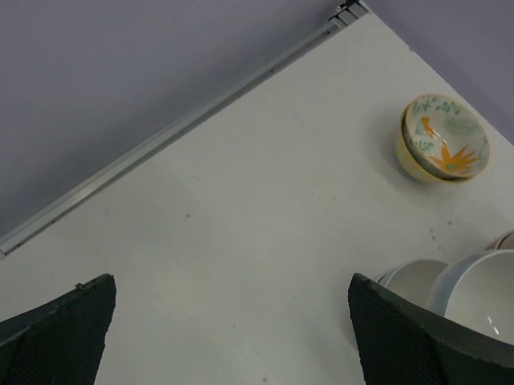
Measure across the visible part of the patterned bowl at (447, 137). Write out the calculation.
Actual span ≈ 12.2 cm
Edges: (409, 105), (484, 168)
Span in the image = sqrt((484 - 409)^2 + (168 - 105)^2) = 98 px
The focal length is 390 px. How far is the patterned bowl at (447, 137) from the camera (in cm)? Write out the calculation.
Distance from the camera = focal length * actual span / span in the image = 390 * 12.2 / 98 = 48.6 cm
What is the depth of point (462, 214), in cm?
52.0
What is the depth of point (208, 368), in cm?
37.9
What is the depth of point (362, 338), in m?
0.13
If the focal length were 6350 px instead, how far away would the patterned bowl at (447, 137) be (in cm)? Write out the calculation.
Distance from the camera = focal length * actual span / span in the image = 6350 * 12.2 / 98 = 790.5 cm
